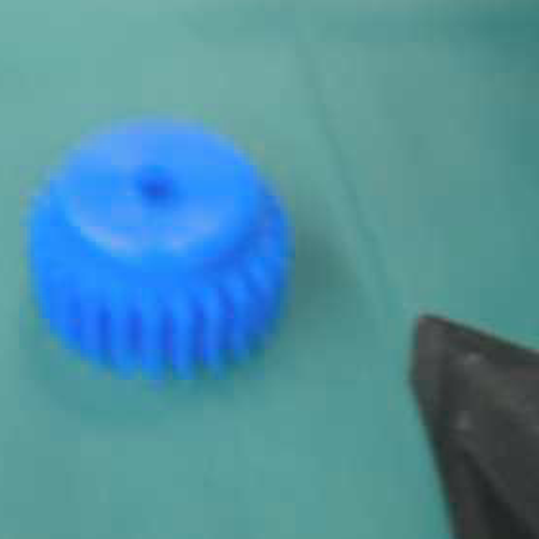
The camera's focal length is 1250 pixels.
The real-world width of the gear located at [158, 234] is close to 8 centimetres.
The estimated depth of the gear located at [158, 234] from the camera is 36 centimetres.
